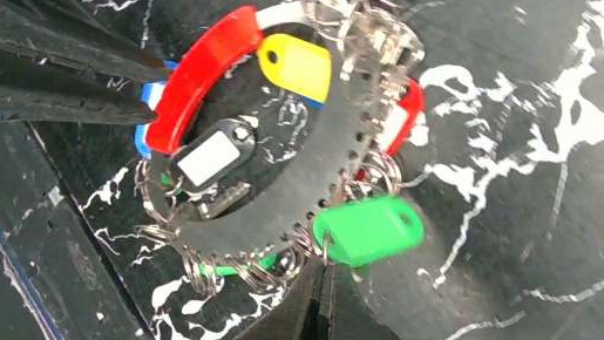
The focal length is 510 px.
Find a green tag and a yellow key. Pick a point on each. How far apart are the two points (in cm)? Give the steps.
Green tag: pixel (370, 229), depth ≈ 16.7 cm
Yellow key: pixel (293, 61), depth ≈ 20.9 cm
Difference in the image plane ≈ 7.4 cm
Depth difference = 20.9 − 16.7 = 4.2 cm
Straight-line distance = √(difference in the image plane² + depth difference²) = √(7.4² + 4.2²) = 8.5 cm
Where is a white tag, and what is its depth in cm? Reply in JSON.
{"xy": [214, 155], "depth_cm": 24.0}
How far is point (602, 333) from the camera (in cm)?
19.7
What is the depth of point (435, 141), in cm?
20.7
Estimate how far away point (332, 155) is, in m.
0.21
